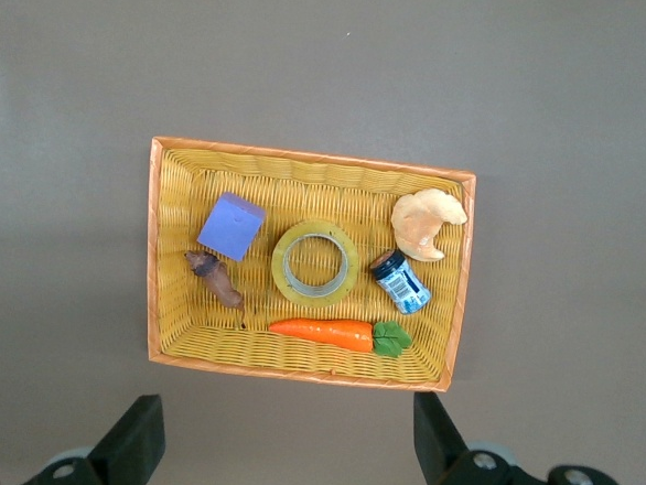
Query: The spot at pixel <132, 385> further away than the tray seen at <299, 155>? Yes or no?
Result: Yes
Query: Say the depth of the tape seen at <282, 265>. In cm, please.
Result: Approx. 54.3 cm
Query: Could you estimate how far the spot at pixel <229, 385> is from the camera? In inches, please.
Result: Approx. 24.0 in
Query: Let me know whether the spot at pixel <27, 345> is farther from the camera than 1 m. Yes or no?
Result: No
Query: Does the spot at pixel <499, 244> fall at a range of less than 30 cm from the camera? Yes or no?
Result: No
